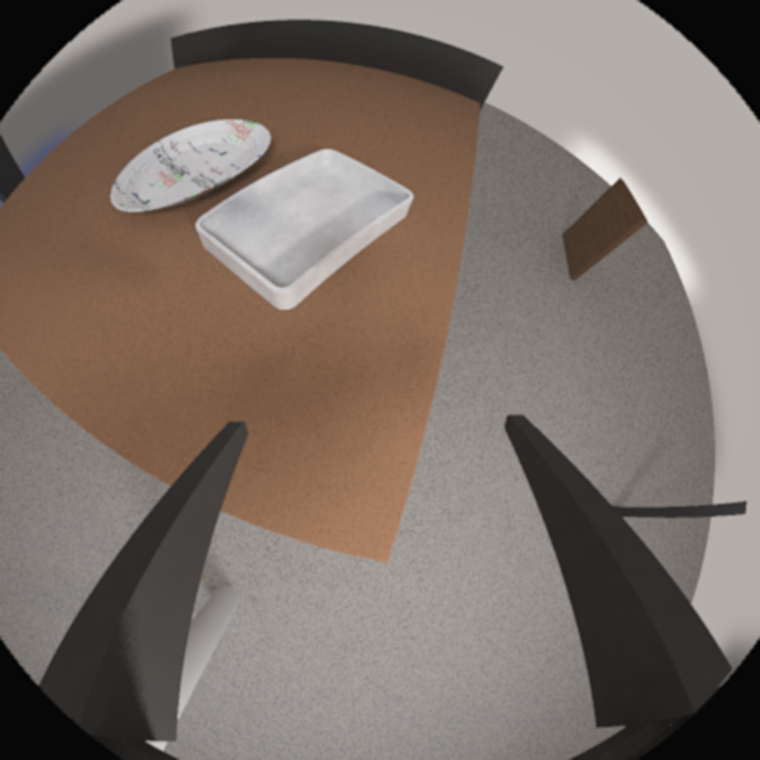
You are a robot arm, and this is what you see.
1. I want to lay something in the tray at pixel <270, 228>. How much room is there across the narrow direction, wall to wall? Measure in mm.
about 127 millimetres
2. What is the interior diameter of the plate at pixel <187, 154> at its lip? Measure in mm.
about 218 millimetres
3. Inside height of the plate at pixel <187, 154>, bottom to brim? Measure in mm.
about 25 millimetres
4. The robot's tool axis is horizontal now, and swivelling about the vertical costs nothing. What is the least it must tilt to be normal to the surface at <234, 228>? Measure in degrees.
about 90 degrees
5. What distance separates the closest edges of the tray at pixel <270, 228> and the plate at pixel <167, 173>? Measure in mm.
about 31 millimetres
